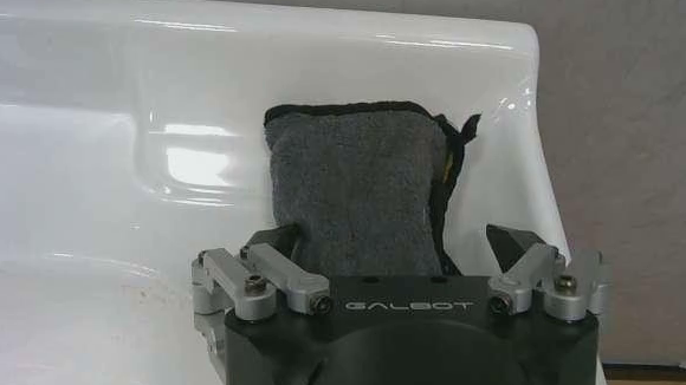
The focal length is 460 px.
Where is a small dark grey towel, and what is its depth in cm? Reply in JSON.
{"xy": [351, 193], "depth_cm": 20.4}
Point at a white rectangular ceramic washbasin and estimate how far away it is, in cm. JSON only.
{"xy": [105, 90], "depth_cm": 26.2}
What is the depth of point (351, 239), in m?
0.192
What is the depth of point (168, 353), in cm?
21.4
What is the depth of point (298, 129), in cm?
22.5
